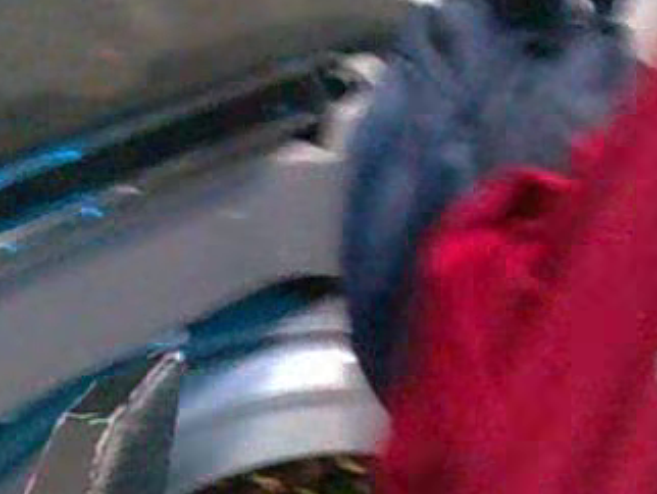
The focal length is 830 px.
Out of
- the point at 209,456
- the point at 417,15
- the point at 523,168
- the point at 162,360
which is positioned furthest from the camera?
the point at 209,456

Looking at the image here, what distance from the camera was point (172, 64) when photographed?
0.393 m

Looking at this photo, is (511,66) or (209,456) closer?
(511,66)

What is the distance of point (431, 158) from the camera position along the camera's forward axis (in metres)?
0.373

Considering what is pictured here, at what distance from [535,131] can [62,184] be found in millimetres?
209

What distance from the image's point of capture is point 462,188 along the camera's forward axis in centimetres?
36.4

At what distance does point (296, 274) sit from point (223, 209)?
58 millimetres

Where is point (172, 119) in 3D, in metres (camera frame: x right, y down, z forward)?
(-0.073, -0.060, 0.389)

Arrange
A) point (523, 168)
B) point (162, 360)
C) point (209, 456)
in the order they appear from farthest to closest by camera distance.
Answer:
point (209, 456) → point (523, 168) → point (162, 360)

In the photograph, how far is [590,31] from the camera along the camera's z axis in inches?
14.08

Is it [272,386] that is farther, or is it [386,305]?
[272,386]

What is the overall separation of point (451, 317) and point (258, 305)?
0.494ft

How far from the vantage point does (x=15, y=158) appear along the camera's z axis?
372 millimetres

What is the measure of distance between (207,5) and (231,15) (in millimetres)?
13

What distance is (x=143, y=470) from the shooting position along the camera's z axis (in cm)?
9.1

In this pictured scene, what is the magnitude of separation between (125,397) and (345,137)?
0.320 metres

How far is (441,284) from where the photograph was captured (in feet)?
1.100

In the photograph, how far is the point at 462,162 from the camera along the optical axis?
366 millimetres

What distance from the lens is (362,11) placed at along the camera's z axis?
0.423 metres

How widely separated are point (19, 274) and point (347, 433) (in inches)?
8.58

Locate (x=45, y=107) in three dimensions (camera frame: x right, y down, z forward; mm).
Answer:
(-127, -63, 371)

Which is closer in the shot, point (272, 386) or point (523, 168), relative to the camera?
point (523, 168)

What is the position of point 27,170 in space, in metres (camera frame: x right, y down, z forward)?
(-0.133, -0.034, 0.366)
